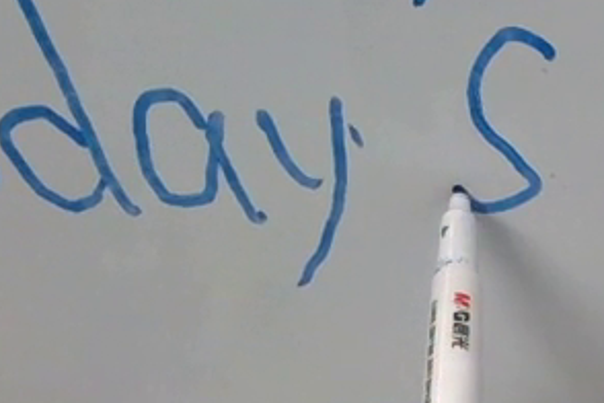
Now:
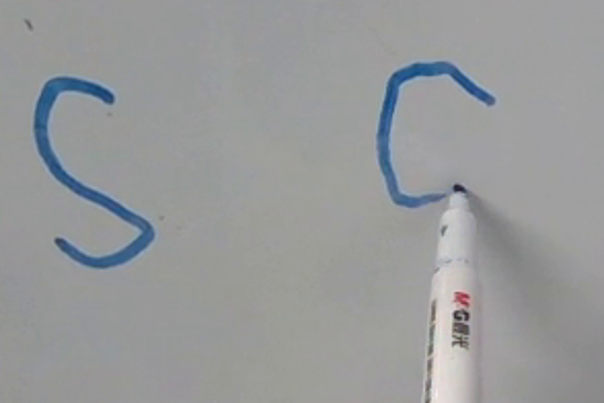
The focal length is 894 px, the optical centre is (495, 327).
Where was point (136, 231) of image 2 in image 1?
[522, 176]
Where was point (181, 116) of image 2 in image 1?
[602, 74]
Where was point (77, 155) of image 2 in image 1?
[494, 96]
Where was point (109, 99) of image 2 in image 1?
[543, 49]
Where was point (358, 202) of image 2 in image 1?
out of view
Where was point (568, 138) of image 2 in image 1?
out of view
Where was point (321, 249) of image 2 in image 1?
out of view
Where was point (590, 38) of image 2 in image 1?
out of view
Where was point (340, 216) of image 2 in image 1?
out of view
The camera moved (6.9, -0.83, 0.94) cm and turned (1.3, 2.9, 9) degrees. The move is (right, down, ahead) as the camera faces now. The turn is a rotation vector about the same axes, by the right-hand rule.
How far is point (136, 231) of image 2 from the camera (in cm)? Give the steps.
In image 1: (522, 176)
Lens distortion: small
Without the rotation = (522, 176) rotated by (-1.3, -2.9, -9) degrees = (455, 198)
Shift in x = 455 - 136 = 319 px
Pixels from centre = 455 - 495 = -40 px
Depth = (focal length * move right - pixels from centre * move ahead) / shift = (894 * 6.9 - (-40) * 0.94) / 319 = (6168.6 - (-37.6)) / 319 = 6206.2 / 319 = 19.5 cm
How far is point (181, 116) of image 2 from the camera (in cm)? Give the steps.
In image 1: (602, 74)
Lens distortion: small
Without the rotation = (602, 74) rotated by (-1.3, -2.9, -9) degrees = (517, 87)
Shift in x = 517 - 181 = 336 px
Pixels from centre = 517 - 495 = 22 px
Depth = (focal length * move right - pixels from centre * move ahead) / shift = (894 * 6.9 - 22 * 0.94) / 336 = (6168.6 - 20.68) / 336 = 6147.92 / 336 = 18.3 cm
